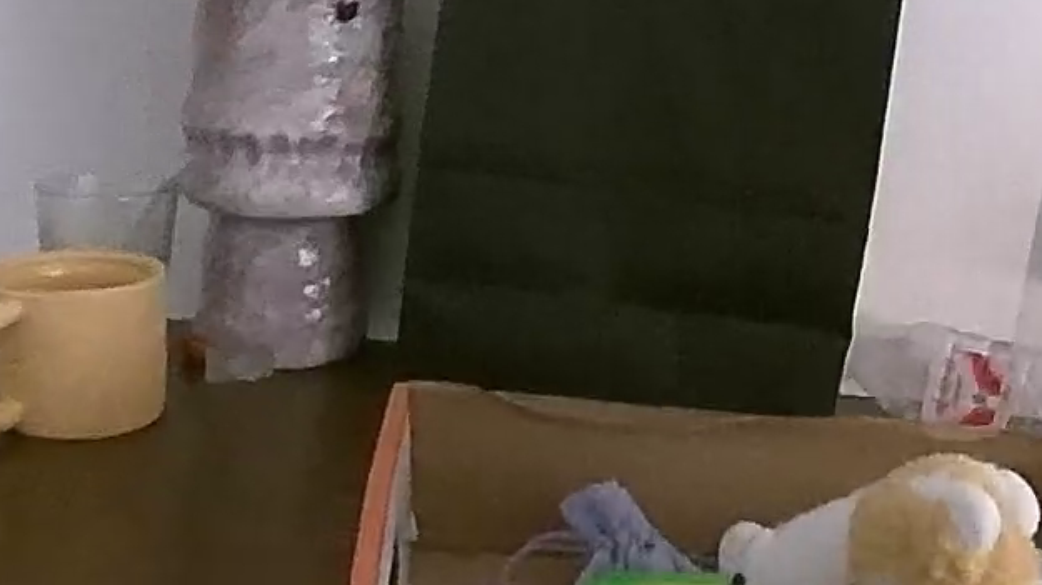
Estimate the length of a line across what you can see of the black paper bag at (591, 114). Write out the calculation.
True size ≈ 25.0 cm
Edges: (428, 91), (877, 157)
Apparent size = √((877 - 428)² + (157 - 91)²) = 454 px
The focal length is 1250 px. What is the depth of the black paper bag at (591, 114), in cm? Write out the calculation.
Distance from the camera = focal length × true size / apparent size = 1250 × 25.0 / 454 = 68.8 cm
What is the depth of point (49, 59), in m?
0.765
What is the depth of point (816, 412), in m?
0.718
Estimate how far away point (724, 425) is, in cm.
52.2
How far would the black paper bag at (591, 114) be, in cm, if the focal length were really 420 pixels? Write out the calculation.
Distance from the camera = focal length × true size / apparent size = 420 × 25.0 / 454 = 23.1 cm
